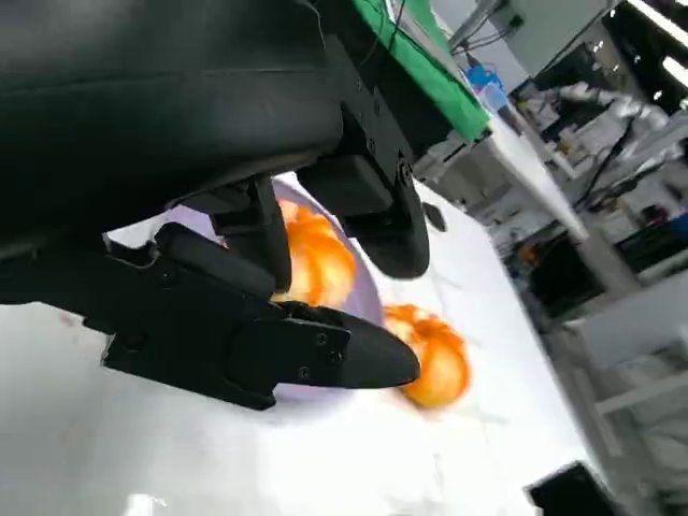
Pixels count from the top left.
### Estimate depth: point x=31, y=445. [cm] No need to be exact. Number only.
18

### What is the depth value of point x=229, y=441? [cm] No need to be exact. Number only.
25

### Seen from the camera, which is farther off, point x=661, y=133 or point x=85, y=501?
point x=661, y=133

### Please tell me the depth of point x=663, y=300 as seen from the camera. [cm] No need to be exact. Number only.
274

### How far does point x=504, y=324 lie from the point of view of this shot? [cm] No need to be exact. Number only.
64

### Find the depth of point x=636, y=122. [cm] No need to be exact. Number only.
195

### how far is point x=229, y=441 from point x=663, y=300 in real life
[cm] No need to be exact. Number only.
328

